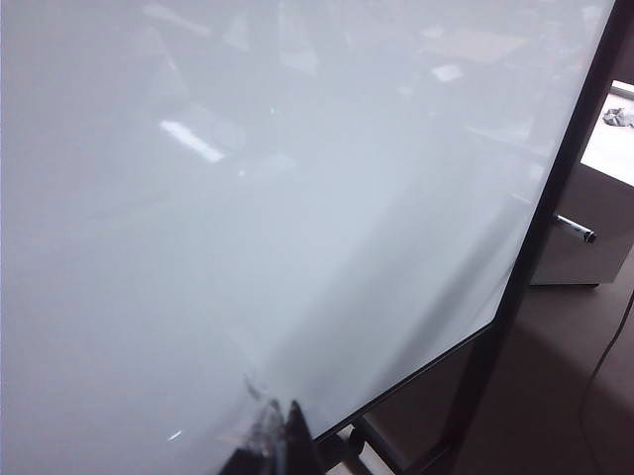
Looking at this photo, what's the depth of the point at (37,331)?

25.6cm

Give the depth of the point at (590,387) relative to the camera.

140.8cm

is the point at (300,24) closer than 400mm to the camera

Yes

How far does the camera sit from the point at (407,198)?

41.3cm

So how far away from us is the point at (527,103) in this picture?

45.8cm

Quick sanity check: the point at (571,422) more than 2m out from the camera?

No

